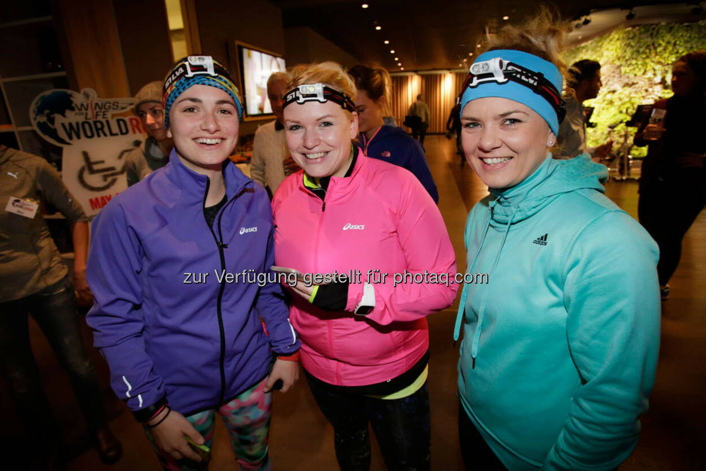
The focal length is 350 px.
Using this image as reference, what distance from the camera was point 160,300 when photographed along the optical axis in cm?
114

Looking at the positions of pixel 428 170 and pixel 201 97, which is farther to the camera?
pixel 428 170

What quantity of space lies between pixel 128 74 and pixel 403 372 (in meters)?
3.83

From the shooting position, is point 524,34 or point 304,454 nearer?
point 524,34

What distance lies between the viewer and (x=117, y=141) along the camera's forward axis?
3061 mm

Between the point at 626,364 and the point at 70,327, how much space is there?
2.46m

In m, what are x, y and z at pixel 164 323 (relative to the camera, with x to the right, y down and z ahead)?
(-0.63, 0.29, 1.14)

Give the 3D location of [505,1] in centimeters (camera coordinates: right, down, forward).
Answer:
(345, -530, 786)

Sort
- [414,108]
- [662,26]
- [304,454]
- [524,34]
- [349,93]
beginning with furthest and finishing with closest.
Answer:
[414,108], [662,26], [304,454], [349,93], [524,34]

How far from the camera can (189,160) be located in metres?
1.20

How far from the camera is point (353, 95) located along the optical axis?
1348 millimetres

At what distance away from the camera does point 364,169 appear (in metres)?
1.29

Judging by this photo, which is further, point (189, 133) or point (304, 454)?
point (304, 454)

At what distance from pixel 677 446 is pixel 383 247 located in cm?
217

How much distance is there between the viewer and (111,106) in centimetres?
294

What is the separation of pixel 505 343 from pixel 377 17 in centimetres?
974

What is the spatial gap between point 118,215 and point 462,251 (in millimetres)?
4116

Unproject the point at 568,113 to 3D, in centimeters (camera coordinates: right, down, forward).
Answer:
(158, -90, 258)

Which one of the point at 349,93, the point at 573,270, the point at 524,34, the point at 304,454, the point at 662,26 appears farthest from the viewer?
the point at 662,26

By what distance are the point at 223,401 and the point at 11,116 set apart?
11.5ft

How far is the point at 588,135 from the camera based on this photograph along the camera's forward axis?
1009cm

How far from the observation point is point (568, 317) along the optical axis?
2.82 ft

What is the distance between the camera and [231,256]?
1210 mm
